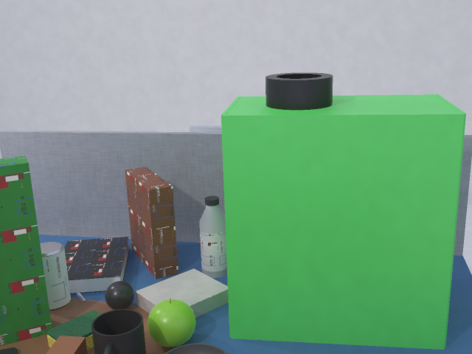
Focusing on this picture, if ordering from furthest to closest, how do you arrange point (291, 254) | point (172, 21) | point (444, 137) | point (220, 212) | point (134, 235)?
point (172, 21) > point (134, 235) > point (220, 212) > point (291, 254) > point (444, 137)

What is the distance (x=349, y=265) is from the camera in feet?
2.987

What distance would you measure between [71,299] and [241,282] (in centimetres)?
39.8

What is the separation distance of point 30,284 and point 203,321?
31.7cm

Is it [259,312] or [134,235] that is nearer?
[259,312]

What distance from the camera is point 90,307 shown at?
43.28 inches

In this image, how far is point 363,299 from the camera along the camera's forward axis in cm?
92.4

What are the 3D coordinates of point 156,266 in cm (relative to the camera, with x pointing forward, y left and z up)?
(120.3, 17.2, -19.5)

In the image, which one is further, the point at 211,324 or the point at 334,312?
the point at 211,324

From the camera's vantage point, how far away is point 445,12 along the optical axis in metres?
3.788

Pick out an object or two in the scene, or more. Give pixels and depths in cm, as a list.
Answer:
- ball (119, 295): 105.8 cm
- box (186, 290): 109.0 cm

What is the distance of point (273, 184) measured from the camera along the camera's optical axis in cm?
88.8

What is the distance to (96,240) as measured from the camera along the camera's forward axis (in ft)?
4.423

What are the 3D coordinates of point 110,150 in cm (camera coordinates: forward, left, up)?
(143.2, 32.5, 6.8)

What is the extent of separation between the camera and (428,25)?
3830mm

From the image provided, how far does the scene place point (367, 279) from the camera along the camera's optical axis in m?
0.912

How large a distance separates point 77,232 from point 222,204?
1.383 ft

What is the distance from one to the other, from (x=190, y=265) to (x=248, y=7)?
309.0 cm
